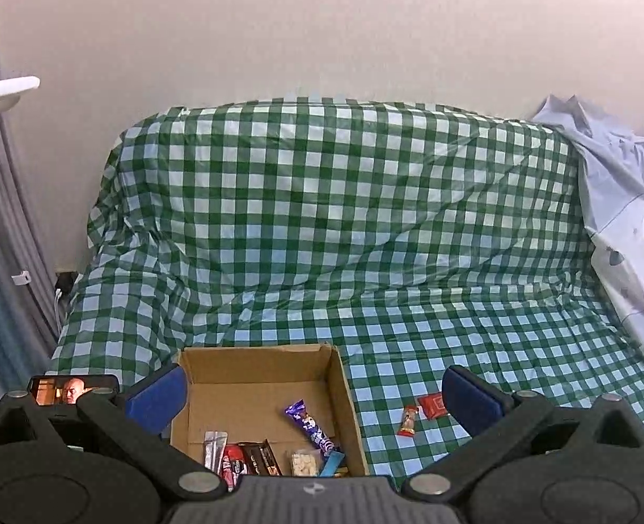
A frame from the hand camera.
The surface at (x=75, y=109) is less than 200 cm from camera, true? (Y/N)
Y.
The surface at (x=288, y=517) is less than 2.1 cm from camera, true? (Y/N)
N.
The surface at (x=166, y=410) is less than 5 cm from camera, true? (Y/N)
N.
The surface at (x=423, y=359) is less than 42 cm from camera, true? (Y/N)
N.
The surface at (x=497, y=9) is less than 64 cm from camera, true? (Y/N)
N.
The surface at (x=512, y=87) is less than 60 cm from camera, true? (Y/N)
N.
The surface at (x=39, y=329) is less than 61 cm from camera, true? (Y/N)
N.
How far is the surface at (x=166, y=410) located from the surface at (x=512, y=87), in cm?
Approximately 117.3 cm.
